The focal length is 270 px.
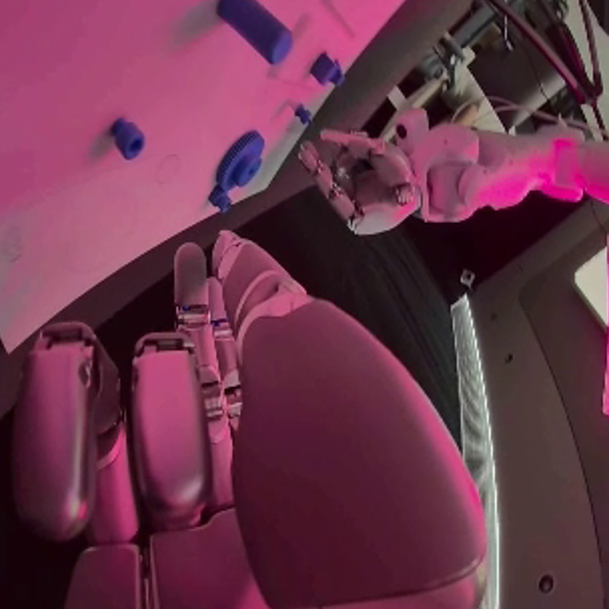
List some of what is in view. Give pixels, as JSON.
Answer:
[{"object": "board", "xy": [75, 43]}]

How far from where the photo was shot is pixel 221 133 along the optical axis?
21.0 centimetres

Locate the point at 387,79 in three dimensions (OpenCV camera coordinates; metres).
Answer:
(0.180, -0.388, 0.498)

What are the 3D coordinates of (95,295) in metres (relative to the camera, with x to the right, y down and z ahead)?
(-0.188, -0.011, 0.199)

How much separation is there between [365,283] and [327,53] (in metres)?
1.236

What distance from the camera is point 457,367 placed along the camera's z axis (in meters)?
2.592

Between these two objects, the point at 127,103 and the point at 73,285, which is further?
the point at 73,285

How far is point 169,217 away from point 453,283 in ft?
11.893

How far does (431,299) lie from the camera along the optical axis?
2.568 meters

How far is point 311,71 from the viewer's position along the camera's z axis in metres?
0.237

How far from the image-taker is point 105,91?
0.301 feet

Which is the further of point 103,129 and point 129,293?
point 129,293

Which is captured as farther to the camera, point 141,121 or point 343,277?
point 343,277

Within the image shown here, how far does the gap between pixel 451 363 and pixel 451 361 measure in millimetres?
36

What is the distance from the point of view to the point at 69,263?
144mm

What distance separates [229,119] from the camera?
20.4cm

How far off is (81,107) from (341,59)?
0.915 feet

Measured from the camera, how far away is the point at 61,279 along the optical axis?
144 mm
